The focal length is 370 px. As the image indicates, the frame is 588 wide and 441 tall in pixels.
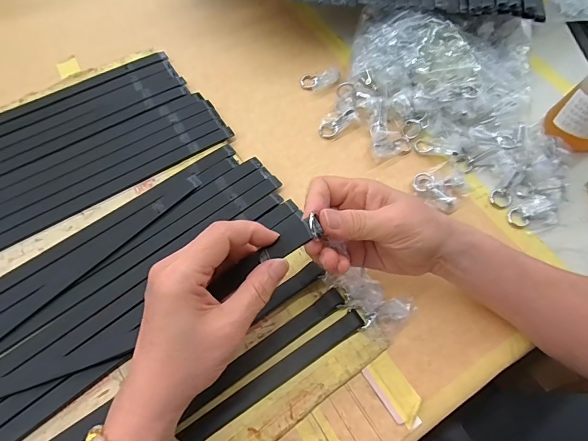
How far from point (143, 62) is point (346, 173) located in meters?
0.287

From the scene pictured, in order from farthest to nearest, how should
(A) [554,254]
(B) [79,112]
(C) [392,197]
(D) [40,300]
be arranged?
(B) [79,112] → (A) [554,254] → (D) [40,300] → (C) [392,197]

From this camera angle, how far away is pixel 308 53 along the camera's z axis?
19.06 inches

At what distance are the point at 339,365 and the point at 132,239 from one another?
0.223 m

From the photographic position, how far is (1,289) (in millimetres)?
332

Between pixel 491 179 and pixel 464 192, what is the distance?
4.3 cm

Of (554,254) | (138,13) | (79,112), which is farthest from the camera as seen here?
(138,13)

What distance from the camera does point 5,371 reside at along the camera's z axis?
29.9cm

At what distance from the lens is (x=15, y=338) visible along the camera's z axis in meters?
0.313

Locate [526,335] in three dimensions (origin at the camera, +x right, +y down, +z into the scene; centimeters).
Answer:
(20.1, 9.9, 31.7)

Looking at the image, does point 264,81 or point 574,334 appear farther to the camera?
point 264,81

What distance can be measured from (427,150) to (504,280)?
0.176 meters

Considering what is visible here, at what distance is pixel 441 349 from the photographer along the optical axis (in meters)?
0.325

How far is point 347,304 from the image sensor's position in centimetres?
32.8

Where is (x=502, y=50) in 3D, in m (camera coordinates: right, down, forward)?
(0.271, -0.221, 0.473)

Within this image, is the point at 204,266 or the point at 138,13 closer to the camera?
the point at 204,266

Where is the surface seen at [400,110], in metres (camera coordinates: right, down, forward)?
(0.125, -0.128, 0.425)

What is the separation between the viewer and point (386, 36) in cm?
43.7

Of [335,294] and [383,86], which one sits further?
[383,86]

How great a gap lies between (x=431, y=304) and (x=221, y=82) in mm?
347

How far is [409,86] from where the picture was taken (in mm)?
439

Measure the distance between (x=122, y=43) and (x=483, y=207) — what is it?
49.3 centimetres

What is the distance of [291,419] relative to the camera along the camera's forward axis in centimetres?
29.3
